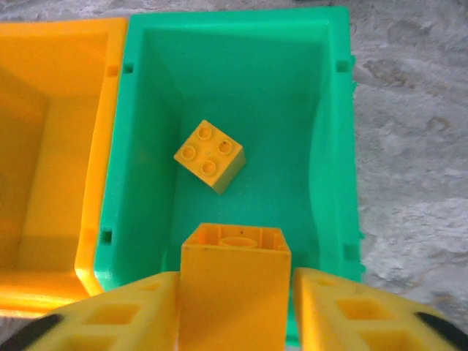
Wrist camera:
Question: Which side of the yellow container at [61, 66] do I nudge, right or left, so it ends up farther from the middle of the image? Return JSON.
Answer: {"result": "right"}

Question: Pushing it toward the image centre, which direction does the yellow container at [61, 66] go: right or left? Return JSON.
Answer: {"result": "right"}

